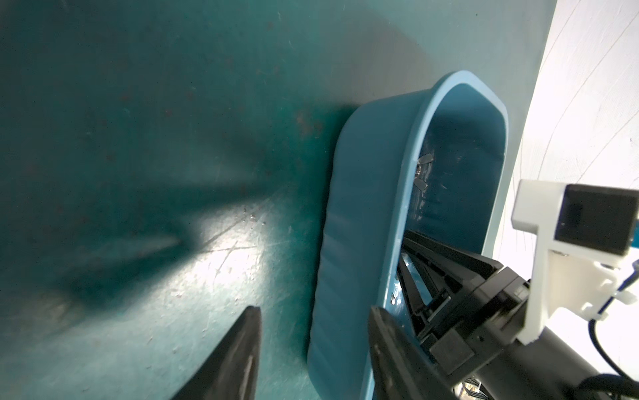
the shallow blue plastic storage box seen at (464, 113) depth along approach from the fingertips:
11.2 centimetres
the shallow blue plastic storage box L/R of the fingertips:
right
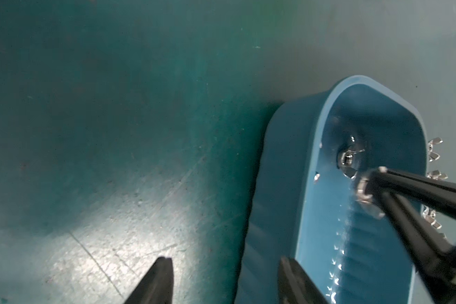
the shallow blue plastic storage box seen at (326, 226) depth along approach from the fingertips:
11.7 centimetres
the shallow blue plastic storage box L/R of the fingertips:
right
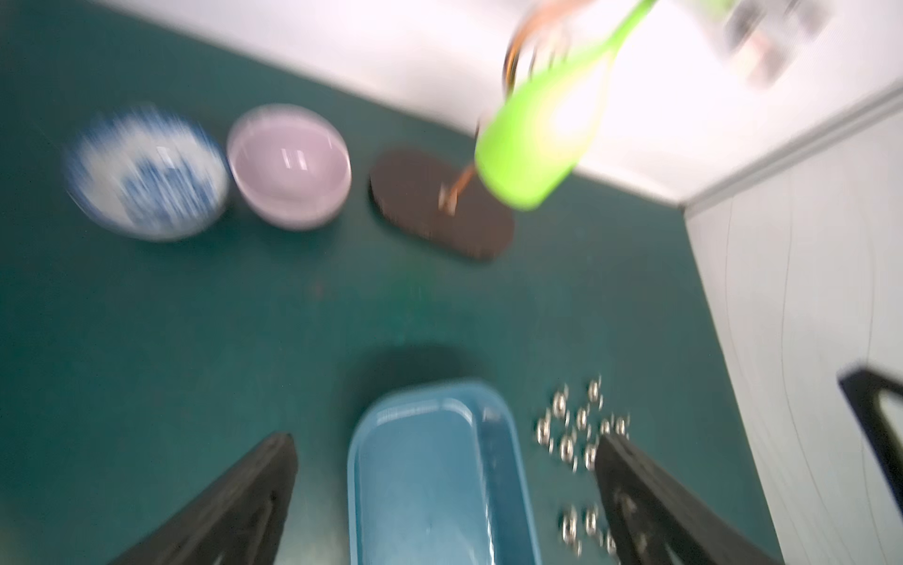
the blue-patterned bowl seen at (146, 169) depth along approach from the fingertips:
25.6 centimetres
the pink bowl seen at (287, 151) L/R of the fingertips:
left
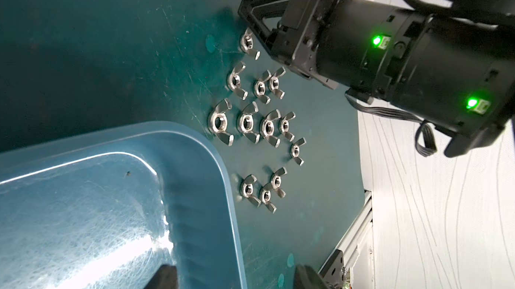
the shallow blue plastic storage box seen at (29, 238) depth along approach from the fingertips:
3.6 centimetres
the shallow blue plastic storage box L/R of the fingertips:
left
